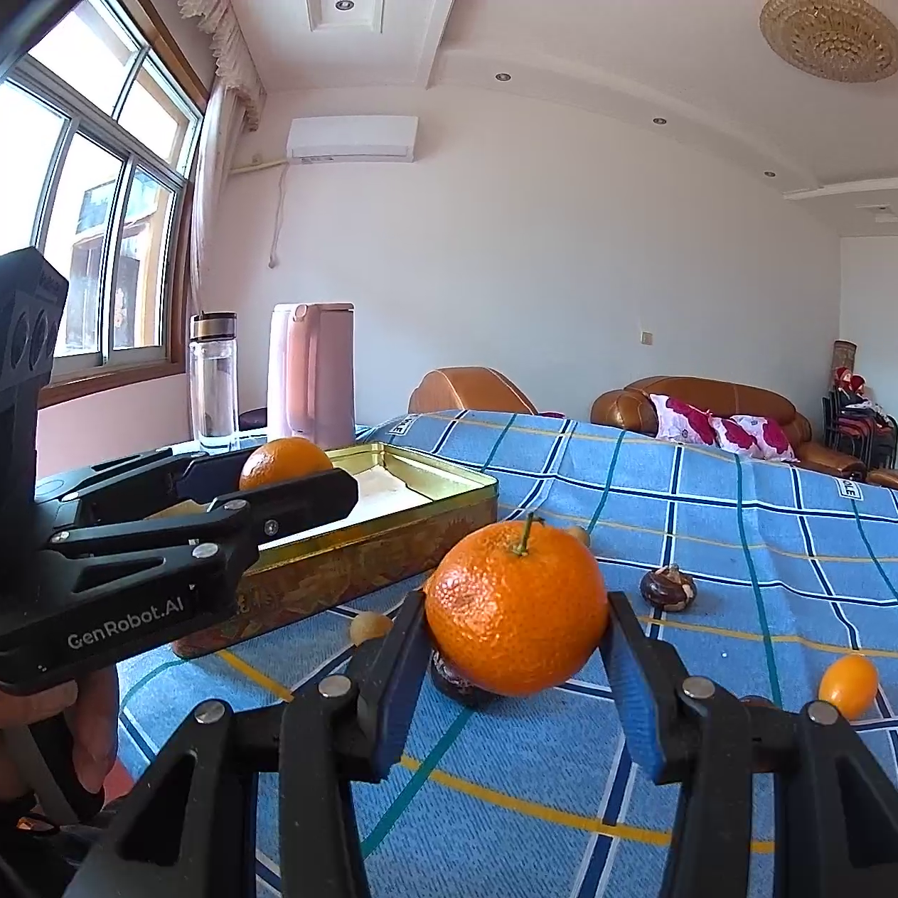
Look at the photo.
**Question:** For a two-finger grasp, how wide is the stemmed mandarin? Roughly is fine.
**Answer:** Around 4 centimetres, I'd say.

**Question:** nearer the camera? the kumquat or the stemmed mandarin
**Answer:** The stemmed mandarin, by the look of it.

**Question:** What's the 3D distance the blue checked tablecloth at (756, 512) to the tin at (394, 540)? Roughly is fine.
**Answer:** It comes to 37 centimetres.

